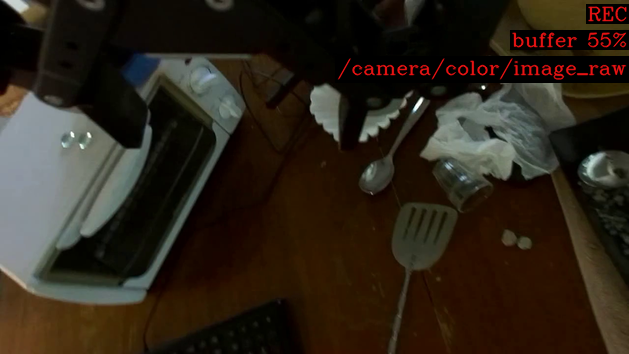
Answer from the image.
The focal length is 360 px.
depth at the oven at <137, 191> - 19.4 inches
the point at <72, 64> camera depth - 3.6 inches
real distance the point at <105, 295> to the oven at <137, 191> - 6.0 inches
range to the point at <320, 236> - 20.6 inches
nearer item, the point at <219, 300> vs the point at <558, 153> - The point at <558, 153>
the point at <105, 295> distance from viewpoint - 19.6 inches
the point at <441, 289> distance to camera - 17.6 inches
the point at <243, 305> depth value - 20.6 inches
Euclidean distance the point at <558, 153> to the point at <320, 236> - 12.6 inches
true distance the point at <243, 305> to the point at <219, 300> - 1.6 inches
